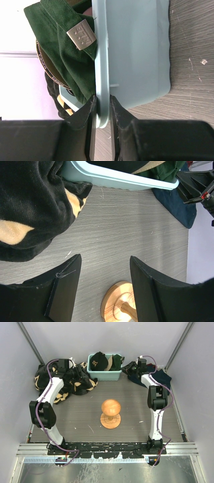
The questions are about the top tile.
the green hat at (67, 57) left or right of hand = Left.
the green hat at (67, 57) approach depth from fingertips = 0.021 metres.
